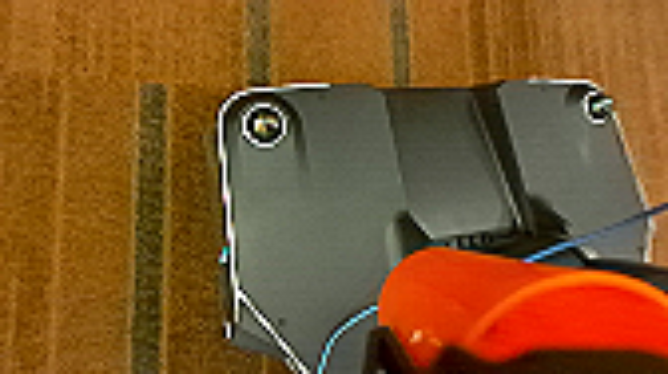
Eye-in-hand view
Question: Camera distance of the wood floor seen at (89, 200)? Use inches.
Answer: 25.5 inches

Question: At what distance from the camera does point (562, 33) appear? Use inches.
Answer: 38.4 inches

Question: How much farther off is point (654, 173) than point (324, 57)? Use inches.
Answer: 8.2 inches

